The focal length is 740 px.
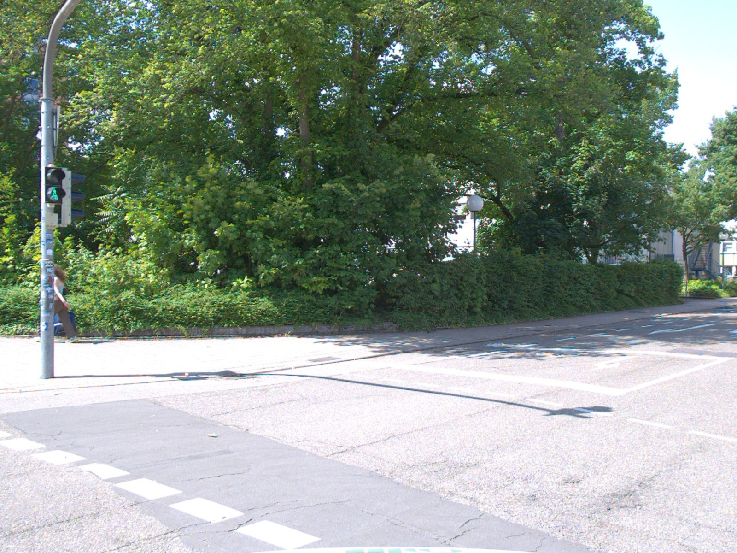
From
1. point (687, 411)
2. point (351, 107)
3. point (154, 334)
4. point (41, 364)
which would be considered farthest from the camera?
point (351, 107)

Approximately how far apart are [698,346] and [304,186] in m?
10.5

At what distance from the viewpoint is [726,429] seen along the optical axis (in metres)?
7.66

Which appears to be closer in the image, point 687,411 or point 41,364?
point 687,411

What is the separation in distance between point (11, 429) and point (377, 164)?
1330cm

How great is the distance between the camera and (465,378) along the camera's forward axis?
36.4 feet

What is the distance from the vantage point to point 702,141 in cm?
6497

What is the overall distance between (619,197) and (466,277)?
10998 mm

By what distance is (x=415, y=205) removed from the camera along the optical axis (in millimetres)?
19392

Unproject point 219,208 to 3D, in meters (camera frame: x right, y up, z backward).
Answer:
(-3.74, 1.63, -18.60)

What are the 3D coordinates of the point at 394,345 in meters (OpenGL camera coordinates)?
(0.59, -1.47, -16.57)

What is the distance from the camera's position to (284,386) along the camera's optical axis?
34.9 feet

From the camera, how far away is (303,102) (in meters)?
19.0

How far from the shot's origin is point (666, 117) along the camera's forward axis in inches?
1530

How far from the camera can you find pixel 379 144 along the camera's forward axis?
21737 millimetres

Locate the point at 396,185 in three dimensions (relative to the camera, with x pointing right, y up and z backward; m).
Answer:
(0.72, 2.22, -18.90)

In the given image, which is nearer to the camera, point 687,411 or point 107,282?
point 687,411

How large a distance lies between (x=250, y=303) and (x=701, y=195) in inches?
1469

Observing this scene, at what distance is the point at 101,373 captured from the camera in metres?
12.1

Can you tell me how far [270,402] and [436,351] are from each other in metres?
6.97

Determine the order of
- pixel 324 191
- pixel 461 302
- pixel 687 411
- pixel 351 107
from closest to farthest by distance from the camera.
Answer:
1. pixel 687 411
2. pixel 324 191
3. pixel 351 107
4. pixel 461 302

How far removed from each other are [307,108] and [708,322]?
1359 cm

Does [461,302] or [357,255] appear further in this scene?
[461,302]
